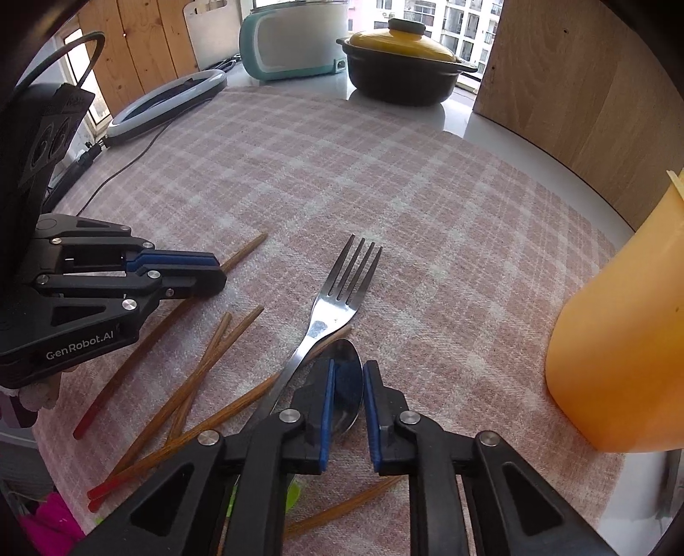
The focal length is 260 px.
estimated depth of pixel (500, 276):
15.9 cm
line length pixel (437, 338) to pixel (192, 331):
14.5 cm
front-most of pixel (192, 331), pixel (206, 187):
pixel (192, 331)
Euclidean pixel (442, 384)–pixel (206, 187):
23.5 cm
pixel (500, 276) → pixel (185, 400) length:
21.4 cm
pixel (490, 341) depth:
13.9 cm
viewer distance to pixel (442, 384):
12.9 cm
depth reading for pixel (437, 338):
14.1 cm
